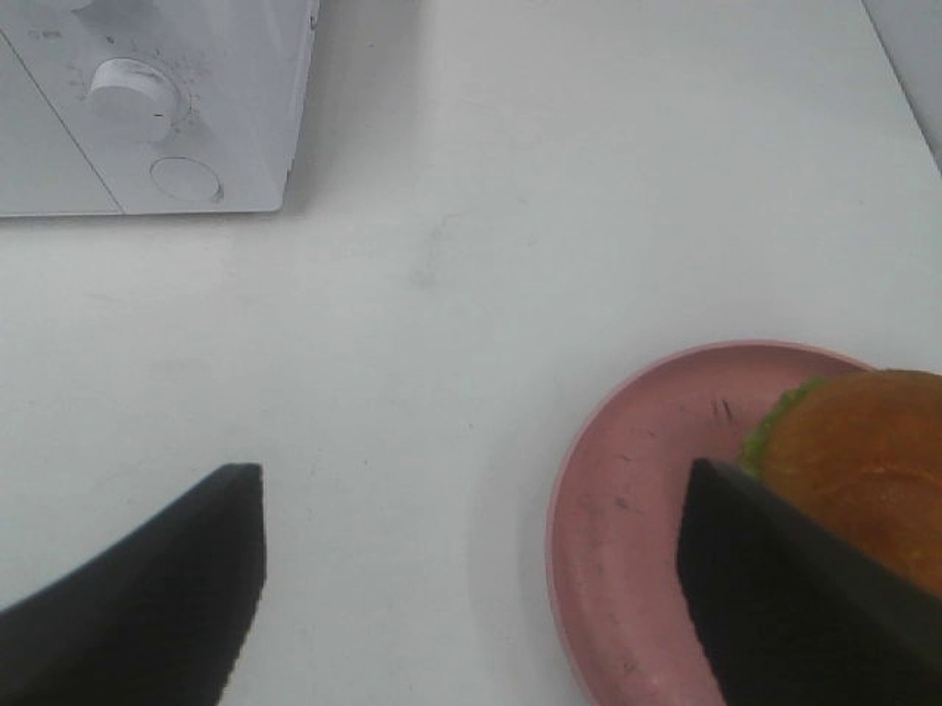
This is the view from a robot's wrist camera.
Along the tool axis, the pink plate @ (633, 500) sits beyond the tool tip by 19.4 cm.
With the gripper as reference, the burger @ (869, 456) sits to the right.
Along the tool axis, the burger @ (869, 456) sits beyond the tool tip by 12.1 cm.
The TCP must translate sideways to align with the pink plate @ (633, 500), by 8.1 cm to the right.
